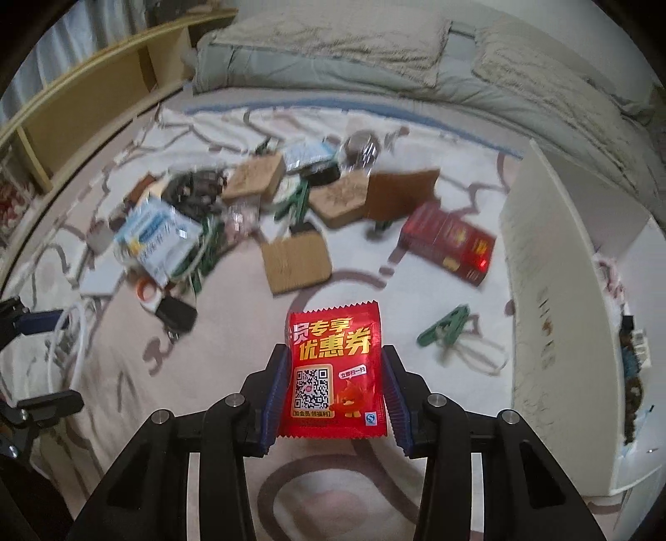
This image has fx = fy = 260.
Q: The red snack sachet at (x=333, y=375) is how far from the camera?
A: Approximately 0.109 m.
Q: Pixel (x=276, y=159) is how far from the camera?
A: Approximately 0.270 m.
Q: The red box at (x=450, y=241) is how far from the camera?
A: Approximately 0.213 m.
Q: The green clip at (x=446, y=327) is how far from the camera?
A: Approximately 0.185 m.
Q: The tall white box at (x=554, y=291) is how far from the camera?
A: Approximately 0.137 m.
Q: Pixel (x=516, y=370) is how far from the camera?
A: Approximately 0.169 m.
